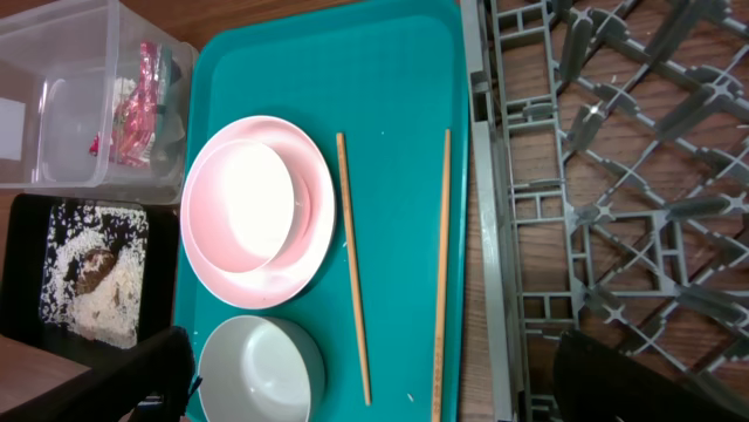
Sliding the camera sideways to get the small white bowl at pixel (261,371) out of the shot quickest, which way should it move, left or right?
right
Pulling the small white bowl at pixel (261,371) to centre it in the picture: is the leading edge its right or left side?
right
